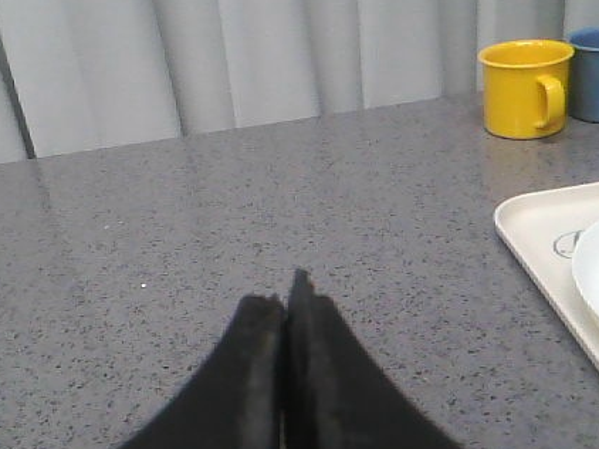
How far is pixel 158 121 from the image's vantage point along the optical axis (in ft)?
2.296

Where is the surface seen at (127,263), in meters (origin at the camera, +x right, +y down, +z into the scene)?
(-0.122, 0.027, 0.492)

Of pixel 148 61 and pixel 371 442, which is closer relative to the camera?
pixel 371 442

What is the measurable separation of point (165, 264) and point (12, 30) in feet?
1.035

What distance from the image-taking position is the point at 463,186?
535 mm

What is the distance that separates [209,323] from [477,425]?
0.167m

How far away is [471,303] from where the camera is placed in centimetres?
40.3

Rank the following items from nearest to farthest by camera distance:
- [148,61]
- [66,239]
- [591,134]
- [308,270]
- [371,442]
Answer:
[371,442]
[308,270]
[66,239]
[591,134]
[148,61]

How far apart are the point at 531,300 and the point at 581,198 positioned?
0.392ft

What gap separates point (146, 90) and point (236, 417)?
0.641 metres

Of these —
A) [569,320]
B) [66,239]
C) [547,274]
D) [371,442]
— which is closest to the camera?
[371,442]

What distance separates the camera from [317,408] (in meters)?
0.082

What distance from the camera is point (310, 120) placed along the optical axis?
71.0 centimetres

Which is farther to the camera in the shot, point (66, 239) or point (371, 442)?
point (66, 239)

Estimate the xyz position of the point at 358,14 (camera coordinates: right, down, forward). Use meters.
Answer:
(0.058, -0.208, 0.682)

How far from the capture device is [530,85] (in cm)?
57.1

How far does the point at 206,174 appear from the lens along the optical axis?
0.619 meters

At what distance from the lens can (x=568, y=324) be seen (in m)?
0.363

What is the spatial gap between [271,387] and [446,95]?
2.214 ft

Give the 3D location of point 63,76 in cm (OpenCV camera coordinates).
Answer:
(-22.9, -14.4, 66.7)

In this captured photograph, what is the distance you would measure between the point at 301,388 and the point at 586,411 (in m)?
0.271

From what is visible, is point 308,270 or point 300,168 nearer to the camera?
point 308,270

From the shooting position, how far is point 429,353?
36.9 centimetres
